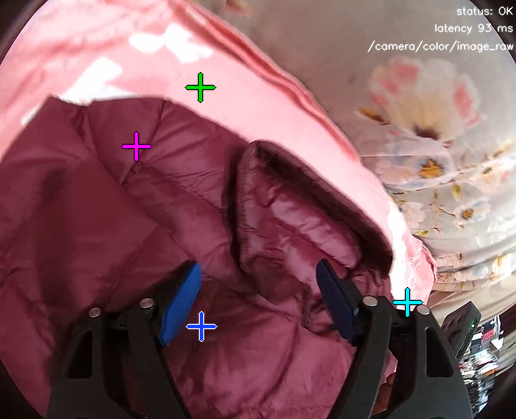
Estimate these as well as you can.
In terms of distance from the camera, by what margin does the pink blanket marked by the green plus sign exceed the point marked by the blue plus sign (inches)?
2.9 inches
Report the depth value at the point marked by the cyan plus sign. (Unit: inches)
13.6 inches
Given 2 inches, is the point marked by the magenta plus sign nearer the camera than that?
No
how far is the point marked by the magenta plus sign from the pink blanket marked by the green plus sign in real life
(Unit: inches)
4.5 inches
